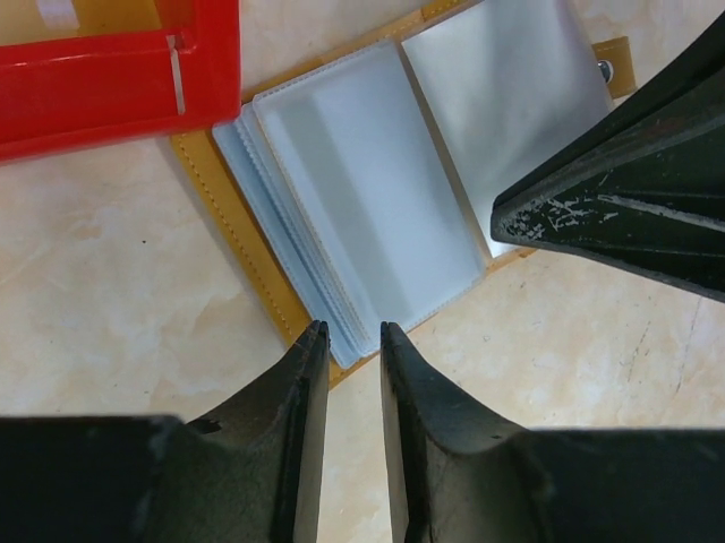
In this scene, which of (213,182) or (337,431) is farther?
(337,431)

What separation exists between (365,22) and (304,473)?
0.153m

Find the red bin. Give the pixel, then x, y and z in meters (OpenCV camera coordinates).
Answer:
(35, 91), at (-0.071, -0.040, 0.105)

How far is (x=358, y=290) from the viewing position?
0.170 meters

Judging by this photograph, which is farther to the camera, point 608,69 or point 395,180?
point 608,69

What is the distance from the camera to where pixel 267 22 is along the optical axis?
0.160 m

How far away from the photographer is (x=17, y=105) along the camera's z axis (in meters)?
0.105

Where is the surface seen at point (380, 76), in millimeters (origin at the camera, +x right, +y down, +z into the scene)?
(6, -66, 165)

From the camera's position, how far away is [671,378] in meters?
0.263

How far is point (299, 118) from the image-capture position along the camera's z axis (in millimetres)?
154

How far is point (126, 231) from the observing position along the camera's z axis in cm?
15.0

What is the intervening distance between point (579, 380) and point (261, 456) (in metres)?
0.223

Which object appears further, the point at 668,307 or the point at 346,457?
the point at 668,307

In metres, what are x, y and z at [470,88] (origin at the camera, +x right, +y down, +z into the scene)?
(0.039, -0.067, 0.179)

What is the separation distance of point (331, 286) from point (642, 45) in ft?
0.616

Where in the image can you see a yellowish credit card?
[35, 17]

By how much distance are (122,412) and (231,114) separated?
0.101 metres

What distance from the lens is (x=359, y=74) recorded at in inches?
6.35

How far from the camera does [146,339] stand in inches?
6.16
